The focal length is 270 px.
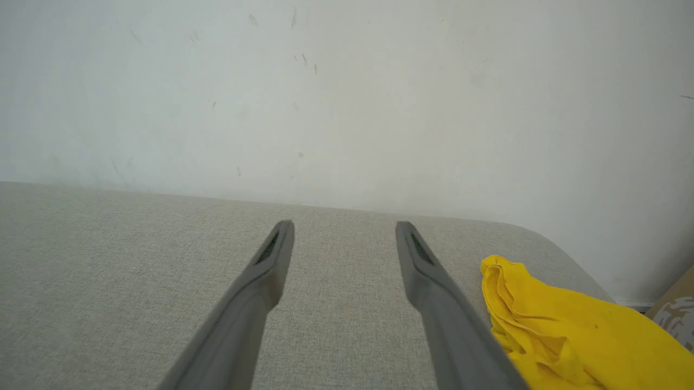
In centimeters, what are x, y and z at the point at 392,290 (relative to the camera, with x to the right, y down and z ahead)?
(4.8, 9.8, 26.8)

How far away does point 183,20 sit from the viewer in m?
0.407

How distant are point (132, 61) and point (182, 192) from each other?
0.252 m

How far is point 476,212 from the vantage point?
54.6 cm

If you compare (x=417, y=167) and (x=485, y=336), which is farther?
(x=417, y=167)

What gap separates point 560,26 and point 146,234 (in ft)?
2.105

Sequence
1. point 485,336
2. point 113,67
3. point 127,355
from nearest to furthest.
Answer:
point 485,336 → point 127,355 → point 113,67

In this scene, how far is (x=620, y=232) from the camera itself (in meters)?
0.548

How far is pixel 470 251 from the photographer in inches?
13.69

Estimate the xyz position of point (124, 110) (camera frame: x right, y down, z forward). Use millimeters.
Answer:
(-404, -152, 480)

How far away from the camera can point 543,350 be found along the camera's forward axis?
7.41 inches

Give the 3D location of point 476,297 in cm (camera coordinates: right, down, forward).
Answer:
(13.6, 10.7, 27.3)

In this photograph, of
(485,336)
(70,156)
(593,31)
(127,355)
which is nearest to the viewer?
(485,336)

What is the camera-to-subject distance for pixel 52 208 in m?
0.361

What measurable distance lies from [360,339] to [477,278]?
0.530 ft

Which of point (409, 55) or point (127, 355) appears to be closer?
point (127, 355)

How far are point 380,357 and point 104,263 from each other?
285 millimetres

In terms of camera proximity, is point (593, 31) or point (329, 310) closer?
point (329, 310)

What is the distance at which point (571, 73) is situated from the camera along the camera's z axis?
0.415 m

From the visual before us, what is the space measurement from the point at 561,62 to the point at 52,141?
3.113ft

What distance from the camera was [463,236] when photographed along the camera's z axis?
38.2 cm

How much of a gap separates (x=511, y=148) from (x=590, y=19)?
218 mm

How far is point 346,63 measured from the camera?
1.400 ft
